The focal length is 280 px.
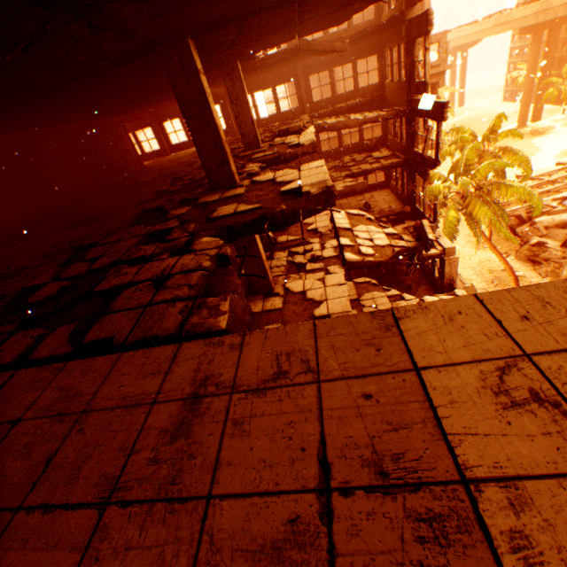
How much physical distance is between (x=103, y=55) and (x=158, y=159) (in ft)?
56.4

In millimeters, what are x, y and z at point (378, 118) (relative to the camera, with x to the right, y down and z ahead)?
(4304, -7467, 12812)

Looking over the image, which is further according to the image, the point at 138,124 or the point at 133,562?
the point at 138,124

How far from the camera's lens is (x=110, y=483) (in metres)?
1.51

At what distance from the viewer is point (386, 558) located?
3.34ft

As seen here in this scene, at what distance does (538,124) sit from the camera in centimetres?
5912

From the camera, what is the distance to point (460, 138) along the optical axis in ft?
81.4

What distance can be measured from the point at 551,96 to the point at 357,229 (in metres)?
69.6

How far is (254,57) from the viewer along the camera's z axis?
9555 millimetres

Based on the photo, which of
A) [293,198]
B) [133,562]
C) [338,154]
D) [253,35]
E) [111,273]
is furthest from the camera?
[338,154]

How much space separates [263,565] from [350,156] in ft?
68.9

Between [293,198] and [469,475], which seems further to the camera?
[293,198]

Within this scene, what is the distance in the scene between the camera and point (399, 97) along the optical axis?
14.7 metres

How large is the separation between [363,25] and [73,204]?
698 inches

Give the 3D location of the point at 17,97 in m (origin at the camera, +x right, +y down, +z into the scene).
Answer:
(-4.95, -3.47, 5.27)

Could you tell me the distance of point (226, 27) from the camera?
510 centimetres

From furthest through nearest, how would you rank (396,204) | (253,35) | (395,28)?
(396,204), (395,28), (253,35)

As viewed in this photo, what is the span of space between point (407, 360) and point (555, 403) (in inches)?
24.9

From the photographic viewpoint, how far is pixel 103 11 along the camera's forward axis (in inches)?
127

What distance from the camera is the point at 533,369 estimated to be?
143 cm

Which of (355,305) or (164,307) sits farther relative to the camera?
(355,305)

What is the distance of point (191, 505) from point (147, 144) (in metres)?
86.7

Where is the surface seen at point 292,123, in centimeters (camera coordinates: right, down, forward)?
(52, -902, 1600)
